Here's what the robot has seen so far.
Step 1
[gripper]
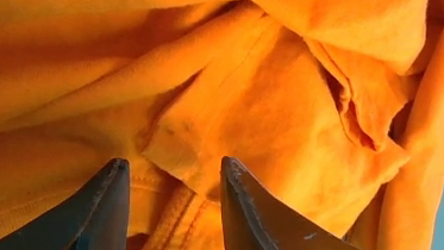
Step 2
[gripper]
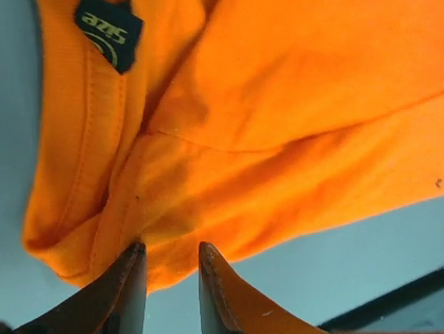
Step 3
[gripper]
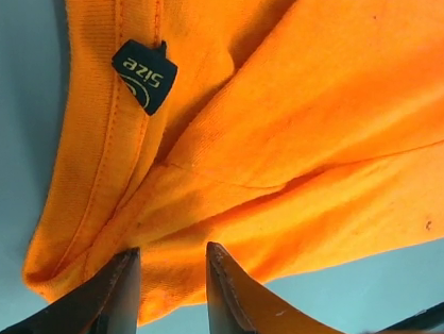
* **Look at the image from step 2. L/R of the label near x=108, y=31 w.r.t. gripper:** Left.
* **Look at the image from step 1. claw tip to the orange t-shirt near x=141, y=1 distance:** 61 millimeters.
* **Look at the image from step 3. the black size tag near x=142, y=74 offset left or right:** 7 millimeters left.
